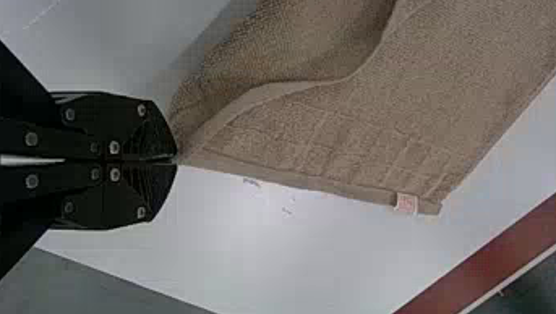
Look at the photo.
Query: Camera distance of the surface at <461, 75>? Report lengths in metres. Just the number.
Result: 0.282
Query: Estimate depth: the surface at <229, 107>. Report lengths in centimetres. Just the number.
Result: 21.3
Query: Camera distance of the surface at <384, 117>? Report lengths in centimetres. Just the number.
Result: 29.7
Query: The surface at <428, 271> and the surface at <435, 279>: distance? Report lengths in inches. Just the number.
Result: 1.1
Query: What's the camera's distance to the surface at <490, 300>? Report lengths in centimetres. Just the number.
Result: 259.4
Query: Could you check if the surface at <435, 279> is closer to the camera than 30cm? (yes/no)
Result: no
